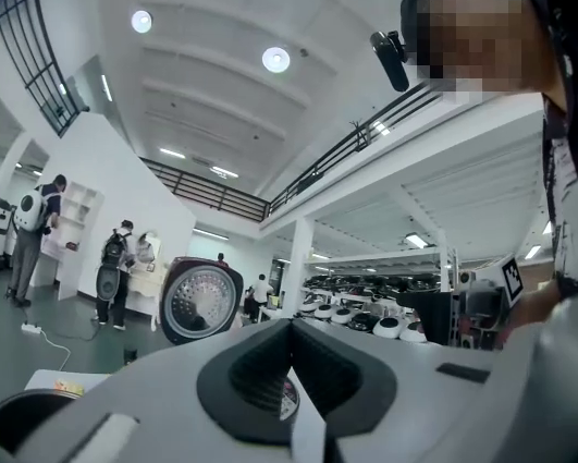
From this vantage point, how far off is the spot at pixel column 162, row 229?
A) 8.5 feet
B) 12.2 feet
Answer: A) 8.5 feet
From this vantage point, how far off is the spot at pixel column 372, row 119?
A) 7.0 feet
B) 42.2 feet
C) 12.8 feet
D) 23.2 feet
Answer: A) 7.0 feet
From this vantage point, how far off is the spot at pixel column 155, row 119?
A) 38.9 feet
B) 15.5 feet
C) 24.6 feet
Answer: B) 15.5 feet
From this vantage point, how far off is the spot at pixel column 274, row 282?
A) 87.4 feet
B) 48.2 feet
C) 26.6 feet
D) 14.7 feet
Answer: C) 26.6 feet
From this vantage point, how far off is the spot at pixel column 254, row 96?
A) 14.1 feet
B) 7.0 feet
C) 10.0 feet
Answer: A) 14.1 feet
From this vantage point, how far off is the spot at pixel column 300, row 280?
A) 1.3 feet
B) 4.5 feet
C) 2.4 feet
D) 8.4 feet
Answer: D) 8.4 feet
